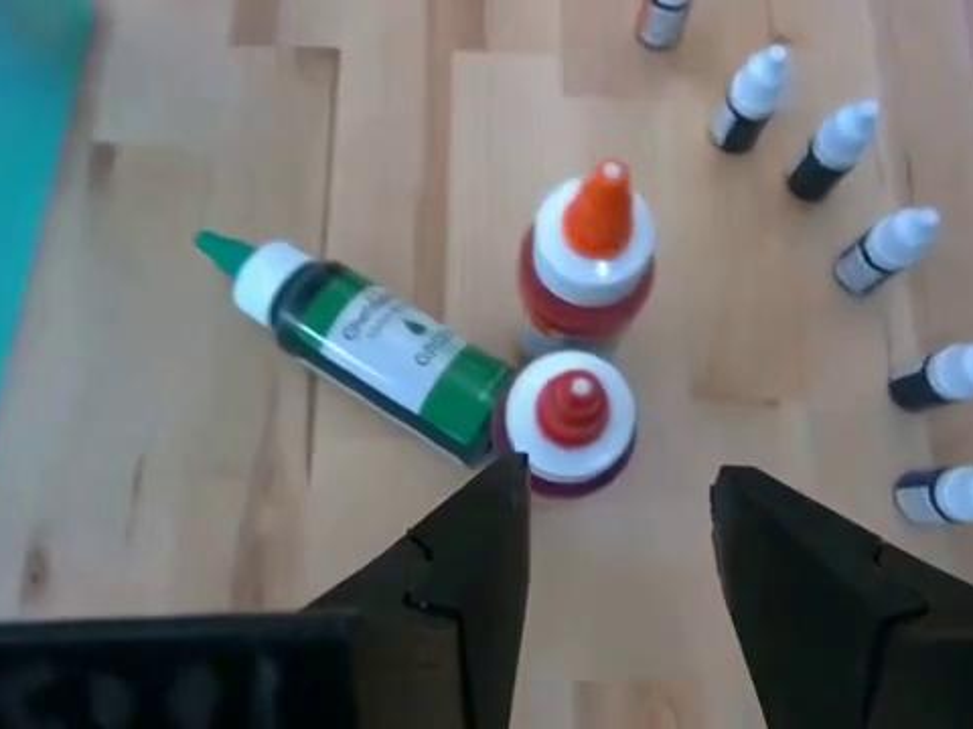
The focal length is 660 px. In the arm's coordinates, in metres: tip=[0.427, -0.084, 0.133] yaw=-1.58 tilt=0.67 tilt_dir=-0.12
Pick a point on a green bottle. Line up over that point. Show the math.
Green bottle: pixel (365, 351)
Going straight down, the gripper lands at: (570, 535)
Gap right in the picture ≈ -0.064 m
Gap up in the picture ≈ 0.051 m
Picture right, in the arm's axes = (cos(yaw), sin(yaw)) = (cos(-1.58), sin(-1.58)) = (-0.009, -1.000)
Picture up, in the arm's axes = (-sin(yaw), cos(yaw)) = (1.000, -0.009)
Move = gap right × picture right + gap up × picture up = -0.064 × (-0.009, -1.000) + 0.051 × (1.000, -0.009) = (0.052, 0.064) m
New position = tip + move = (0.427, -0.084) + (0.052, 0.064) = (0.479, -0.020) m
Distance to move = √(0.052² + 0.064²) = 0.082 m
Lined up to begin with (within 0.02 m)? 0.082 ≥ 0.02, so no
